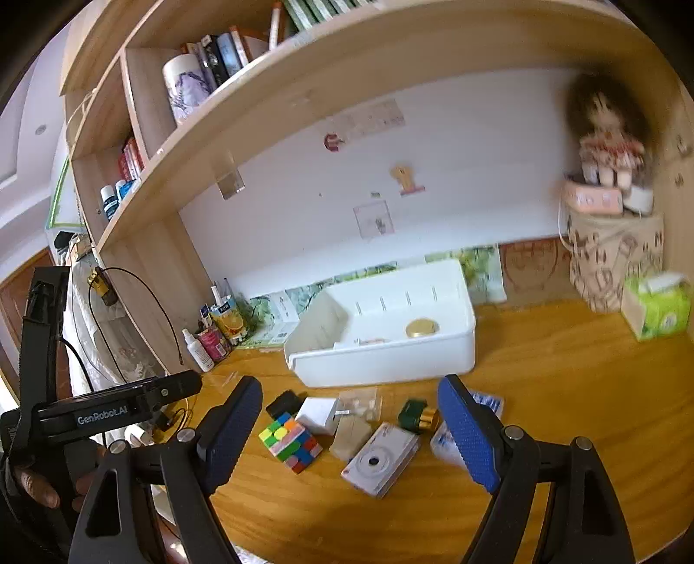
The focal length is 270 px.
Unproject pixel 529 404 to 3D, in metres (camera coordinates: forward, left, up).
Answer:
(0.270, -0.226, -0.124)

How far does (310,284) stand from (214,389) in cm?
35.8

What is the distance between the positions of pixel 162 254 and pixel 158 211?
143 millimetres

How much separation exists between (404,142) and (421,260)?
24.3 centimetres

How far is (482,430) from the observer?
73mm

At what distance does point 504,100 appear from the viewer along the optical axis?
31.2 cm

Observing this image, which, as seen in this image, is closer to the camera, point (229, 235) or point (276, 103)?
point (276, 103)

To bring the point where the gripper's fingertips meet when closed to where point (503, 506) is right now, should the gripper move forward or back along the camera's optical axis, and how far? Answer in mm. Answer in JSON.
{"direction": "back", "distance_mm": 86}

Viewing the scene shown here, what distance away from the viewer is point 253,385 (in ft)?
0.34

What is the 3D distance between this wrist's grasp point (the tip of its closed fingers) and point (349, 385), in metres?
0.32

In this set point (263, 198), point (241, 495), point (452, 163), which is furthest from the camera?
point (263, 198)

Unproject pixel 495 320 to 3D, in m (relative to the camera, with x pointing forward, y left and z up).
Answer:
(0.434, -0.260, -0.025)

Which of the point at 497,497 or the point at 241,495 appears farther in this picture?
the point at 241,495

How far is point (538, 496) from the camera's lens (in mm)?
167

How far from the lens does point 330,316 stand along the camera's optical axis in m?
0.61

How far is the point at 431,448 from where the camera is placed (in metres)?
0.28

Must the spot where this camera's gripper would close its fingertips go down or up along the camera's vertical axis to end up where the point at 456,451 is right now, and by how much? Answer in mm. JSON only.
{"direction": "down", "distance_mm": 115}

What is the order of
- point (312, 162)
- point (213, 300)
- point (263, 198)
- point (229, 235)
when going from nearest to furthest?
point (312, 162) → point (263, 198) → point (229, 235) → point (213, 300)

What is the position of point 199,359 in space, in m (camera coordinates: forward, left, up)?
(0.652, 0.422, -0.146)

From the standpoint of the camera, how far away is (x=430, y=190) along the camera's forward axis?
0.46m

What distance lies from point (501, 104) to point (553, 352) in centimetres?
43.1

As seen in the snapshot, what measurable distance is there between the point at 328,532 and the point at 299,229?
22.53 inches

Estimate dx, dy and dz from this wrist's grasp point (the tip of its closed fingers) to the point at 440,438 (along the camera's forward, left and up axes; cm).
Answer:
(12.8, -9.6, -10.7)

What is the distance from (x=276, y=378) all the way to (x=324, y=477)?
0.28 meters

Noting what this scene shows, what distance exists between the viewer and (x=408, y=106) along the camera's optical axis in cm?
37.9

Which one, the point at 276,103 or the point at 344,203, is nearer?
the point at 276,103

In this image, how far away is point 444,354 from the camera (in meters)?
0.35
